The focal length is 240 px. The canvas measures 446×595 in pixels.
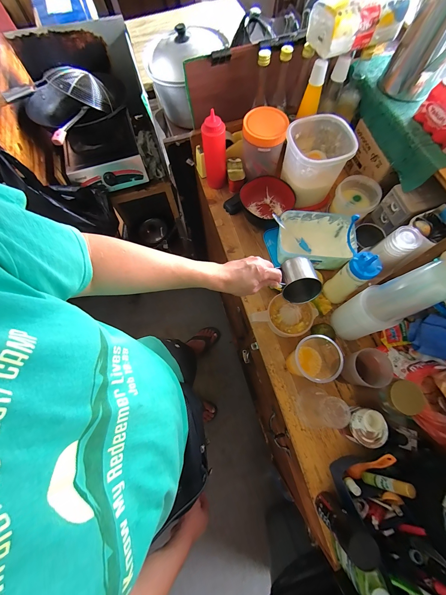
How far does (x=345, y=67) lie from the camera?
0.60m

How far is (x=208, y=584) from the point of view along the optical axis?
1.12m

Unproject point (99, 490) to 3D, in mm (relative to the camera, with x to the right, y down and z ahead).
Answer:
(-118, 184, 225)

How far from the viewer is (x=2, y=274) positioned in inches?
7.67

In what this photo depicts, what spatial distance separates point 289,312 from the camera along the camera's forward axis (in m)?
0.56

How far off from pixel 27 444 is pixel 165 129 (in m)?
1.40

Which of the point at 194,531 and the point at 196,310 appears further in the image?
the point at 196,310

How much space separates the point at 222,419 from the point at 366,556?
1037mm

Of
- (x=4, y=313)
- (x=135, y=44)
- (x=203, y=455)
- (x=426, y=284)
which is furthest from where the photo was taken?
(x=135, y=44)

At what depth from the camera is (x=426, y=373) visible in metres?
0.50

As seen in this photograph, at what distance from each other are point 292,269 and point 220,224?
1.123 feet

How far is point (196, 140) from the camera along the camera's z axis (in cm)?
75.7

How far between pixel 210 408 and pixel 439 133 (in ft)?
4.56

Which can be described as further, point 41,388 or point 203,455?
point 203,455

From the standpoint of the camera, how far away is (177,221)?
4.116ft

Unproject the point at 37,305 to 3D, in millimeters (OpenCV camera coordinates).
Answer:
(-167, 7, 212)

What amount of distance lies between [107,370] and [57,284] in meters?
0.12

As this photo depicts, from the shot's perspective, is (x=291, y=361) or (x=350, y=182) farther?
(x=350, y=182)

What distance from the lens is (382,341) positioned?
23.08 inches

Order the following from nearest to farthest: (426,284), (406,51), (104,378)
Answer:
(104,378) < (426,284) < (406,51)

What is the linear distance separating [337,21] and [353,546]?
100.0cm

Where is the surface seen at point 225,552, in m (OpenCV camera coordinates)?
(0.014, 1.248, 1.151)

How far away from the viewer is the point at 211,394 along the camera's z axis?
1382 mm
